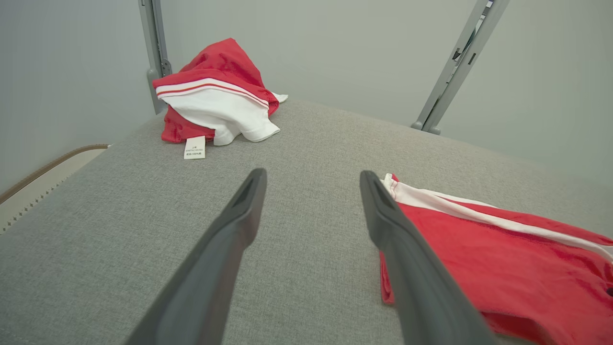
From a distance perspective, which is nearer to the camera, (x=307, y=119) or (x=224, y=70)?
(x=224, y=70)

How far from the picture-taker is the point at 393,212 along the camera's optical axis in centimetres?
8.1

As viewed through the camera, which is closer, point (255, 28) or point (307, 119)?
point (307, 119)

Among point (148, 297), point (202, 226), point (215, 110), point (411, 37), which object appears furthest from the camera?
point (411, 37)

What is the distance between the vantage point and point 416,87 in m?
0.794

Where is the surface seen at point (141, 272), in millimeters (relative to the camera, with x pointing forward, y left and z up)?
(197, 142, -94)

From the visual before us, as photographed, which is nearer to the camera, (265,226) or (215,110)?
(265,226)

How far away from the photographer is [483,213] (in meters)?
0.285

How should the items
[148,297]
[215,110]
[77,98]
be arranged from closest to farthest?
[148,297]
[215,110]
[77,98]

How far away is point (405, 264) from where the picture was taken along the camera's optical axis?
2.56 inches

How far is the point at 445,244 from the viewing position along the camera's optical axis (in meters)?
0.243

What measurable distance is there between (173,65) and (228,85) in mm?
729

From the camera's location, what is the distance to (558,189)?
0.414m

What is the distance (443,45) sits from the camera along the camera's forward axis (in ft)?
2.317

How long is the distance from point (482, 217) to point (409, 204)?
0.088 m

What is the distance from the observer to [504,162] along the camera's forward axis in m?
0.461

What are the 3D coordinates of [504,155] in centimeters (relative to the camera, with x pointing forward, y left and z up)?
(49.6, -43.3, 2.1)

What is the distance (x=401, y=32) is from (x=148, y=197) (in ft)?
2.587

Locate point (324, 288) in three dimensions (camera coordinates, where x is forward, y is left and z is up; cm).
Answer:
(21.2, -1.7, -11.3)

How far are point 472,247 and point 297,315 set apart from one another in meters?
0.192

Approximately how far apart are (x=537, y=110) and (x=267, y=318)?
1041mm

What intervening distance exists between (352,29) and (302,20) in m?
0.161

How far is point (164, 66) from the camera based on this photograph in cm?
87.1
